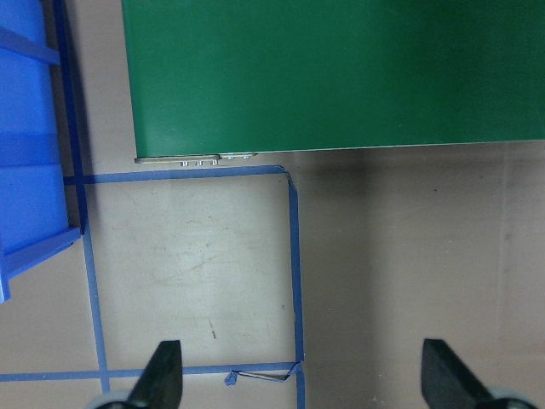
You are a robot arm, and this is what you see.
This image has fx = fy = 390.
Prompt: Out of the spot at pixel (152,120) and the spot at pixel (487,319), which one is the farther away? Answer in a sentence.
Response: Comparing how far the spot at pixel (152,120) and the spot at pixel (487,319) are from the camera, the farther is the spot at pixel (487,319).

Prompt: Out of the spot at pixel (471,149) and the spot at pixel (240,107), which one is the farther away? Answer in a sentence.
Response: Comparing how far the spot at pixel (471,149) and the spot at pixel (240,107) are from the camera, the farther is the spot at pixel (471,149).

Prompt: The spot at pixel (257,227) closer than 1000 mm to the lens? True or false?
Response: True.

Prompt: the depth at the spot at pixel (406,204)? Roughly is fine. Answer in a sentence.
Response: The spot at pixel (406,204) has a depth from the camera of 449 mm.

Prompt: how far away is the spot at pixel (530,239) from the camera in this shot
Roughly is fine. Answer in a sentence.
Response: Along the camera's viewing axis, the spot at pixel (530,239) is 456 mm out.

